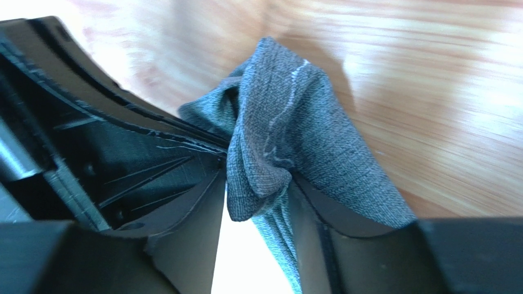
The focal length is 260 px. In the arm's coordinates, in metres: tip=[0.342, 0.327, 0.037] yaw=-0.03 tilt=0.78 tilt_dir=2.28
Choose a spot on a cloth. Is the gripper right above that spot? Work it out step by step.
Cloth: pixel (271, 108)
Going straight down, the gripper lands at: (275, 164)
Error right in the image ≈ 0.015 m
Error up in the image ≈ 0.041 m
Image right, in the arm's axes = (cos(yaw), sin(yaw)) = (cos(-0.03), sin(-0.03)) = (1.000, -0.030)
Image up, in the arm's axes = (-sin(yaw), cos(yaw)) = (0.030, 1.000)
Move = error right * image right + error up * image up = 0.015 * (1.000, -0.030) + 0.041 * (0.030, 1.000) = (0.016, 0.041) m
Goal = tip + move = (0.342, 0.327) + (0.016, 0.041) = (0.358, 0.368) m
Length of the move = sqrt(0.016^2 + 0.041^2) = 0.044 m
Lined up (within 0.02 m)? 0.044 >= 0.02, so no
